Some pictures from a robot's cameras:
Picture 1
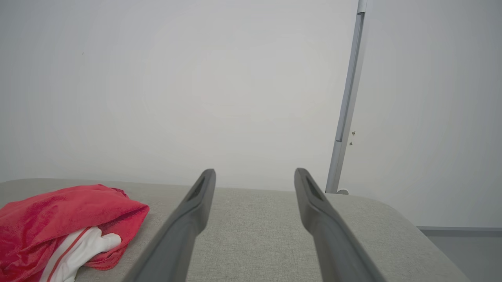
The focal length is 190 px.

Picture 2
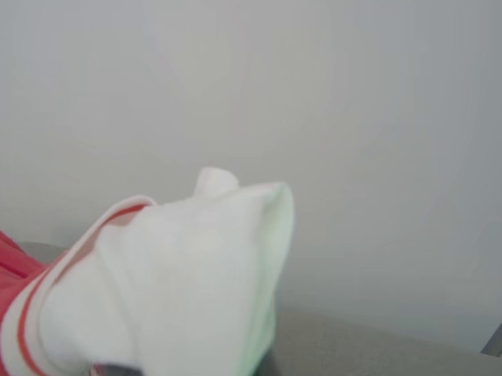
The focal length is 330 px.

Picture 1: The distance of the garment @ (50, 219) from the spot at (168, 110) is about 15.9 inches.
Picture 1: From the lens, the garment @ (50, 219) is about 9.5 inches away.
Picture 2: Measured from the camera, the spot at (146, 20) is 17.8 inches away.
